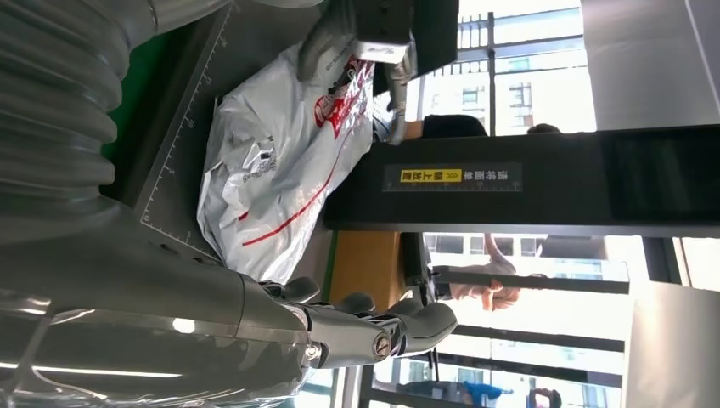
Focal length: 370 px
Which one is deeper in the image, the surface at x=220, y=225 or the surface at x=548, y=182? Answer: The more distant is the surface at x=548, y=182.
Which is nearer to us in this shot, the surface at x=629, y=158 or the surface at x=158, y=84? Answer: Going with the surface at x=158, y=84.
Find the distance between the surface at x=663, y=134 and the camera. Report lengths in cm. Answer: Close to 49.3 cm.
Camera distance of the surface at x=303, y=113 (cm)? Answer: Somewhere near 38.1 cm.
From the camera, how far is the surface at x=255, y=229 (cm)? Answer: The depth is 34.1 cm.
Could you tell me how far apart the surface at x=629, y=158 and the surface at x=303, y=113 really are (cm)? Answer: About 43.8 cm.
